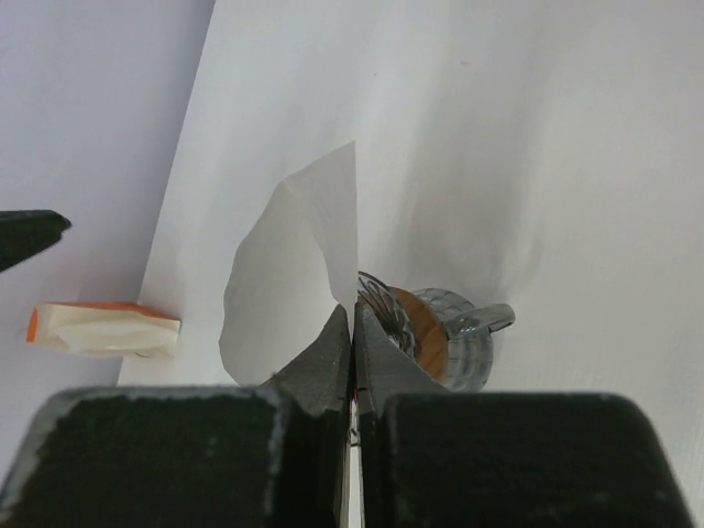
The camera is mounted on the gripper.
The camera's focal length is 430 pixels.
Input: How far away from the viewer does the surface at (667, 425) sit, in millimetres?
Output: 306 millimetres
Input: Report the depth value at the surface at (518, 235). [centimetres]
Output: 38.2 centimetres
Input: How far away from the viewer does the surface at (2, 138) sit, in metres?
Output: 0.529 metres
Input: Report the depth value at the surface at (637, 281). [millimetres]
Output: 330 millimetres
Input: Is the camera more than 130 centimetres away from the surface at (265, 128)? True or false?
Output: false
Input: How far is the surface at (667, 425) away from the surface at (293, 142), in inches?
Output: 18.5 inches
